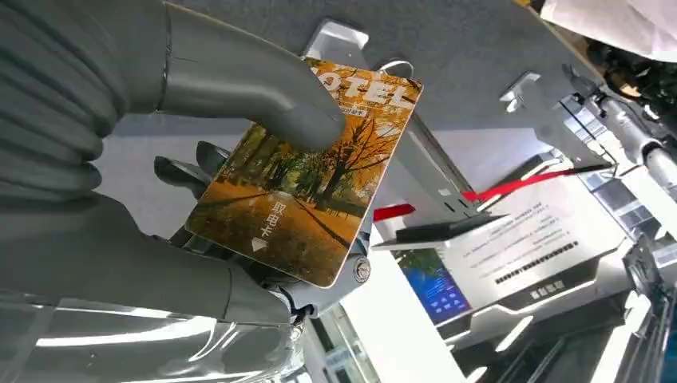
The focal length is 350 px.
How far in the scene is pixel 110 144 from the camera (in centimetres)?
144.7

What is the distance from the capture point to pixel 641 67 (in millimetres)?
1493

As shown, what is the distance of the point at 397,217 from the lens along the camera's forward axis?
4.480ft
